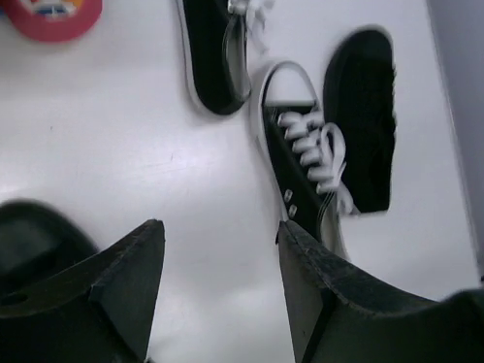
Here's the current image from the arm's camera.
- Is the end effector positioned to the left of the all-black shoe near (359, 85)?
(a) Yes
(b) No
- a
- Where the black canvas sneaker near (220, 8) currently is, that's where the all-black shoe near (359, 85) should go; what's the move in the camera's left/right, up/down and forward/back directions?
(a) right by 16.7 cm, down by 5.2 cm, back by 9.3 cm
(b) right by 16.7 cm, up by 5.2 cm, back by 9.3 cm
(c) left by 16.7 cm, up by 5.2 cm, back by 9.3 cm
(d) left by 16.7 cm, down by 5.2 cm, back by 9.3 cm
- c
